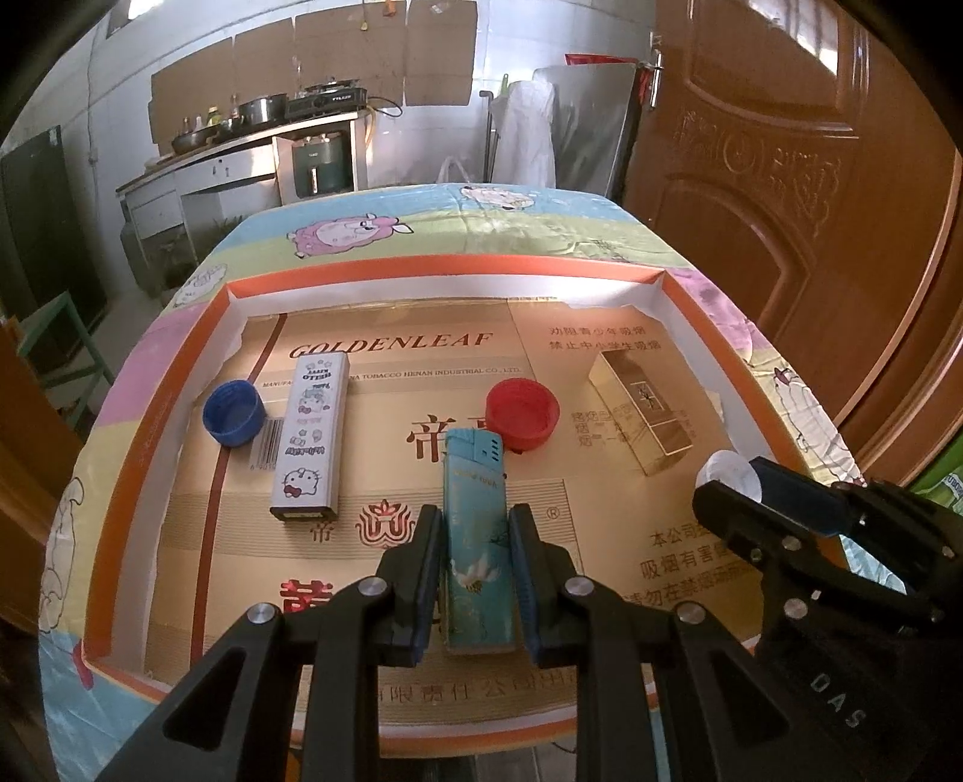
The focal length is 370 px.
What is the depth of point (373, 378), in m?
0.175
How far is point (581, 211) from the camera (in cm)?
39.7
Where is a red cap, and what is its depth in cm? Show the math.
Pixel: (519, 405)
Opposite edges: (494, 385), (547, 439)
Apparent size = √((547 − 494)² + (439 − 385)²) = 76 px
Actual size ≈ 3.1 cm
Depth = focal length × actual size / apparent size = 370 × 3.1 / 76 = 15.1 cm
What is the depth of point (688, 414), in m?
0.172
